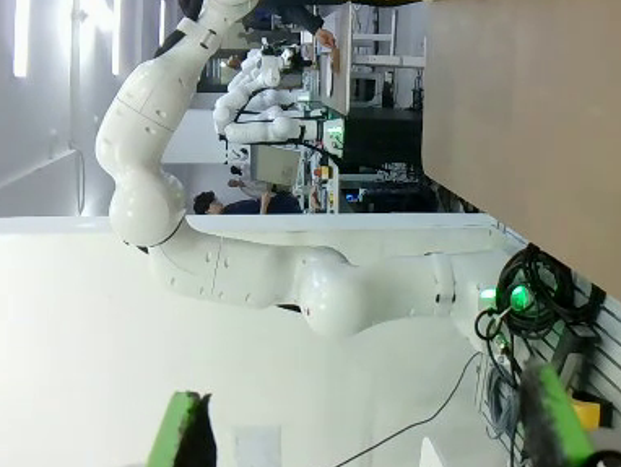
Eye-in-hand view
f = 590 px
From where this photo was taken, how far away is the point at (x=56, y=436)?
roughly 198 cm
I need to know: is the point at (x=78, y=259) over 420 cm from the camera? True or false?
false
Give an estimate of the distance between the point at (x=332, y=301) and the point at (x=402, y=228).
roughly 107 cm
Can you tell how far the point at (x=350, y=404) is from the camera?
roughly 203 cm
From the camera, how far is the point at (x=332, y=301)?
roughly 92 cm
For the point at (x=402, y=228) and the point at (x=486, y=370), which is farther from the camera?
the point at (x=402, y=228)
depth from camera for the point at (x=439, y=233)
roughly 192 cm
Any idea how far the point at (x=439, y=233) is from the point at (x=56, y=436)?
roughly 159 cm
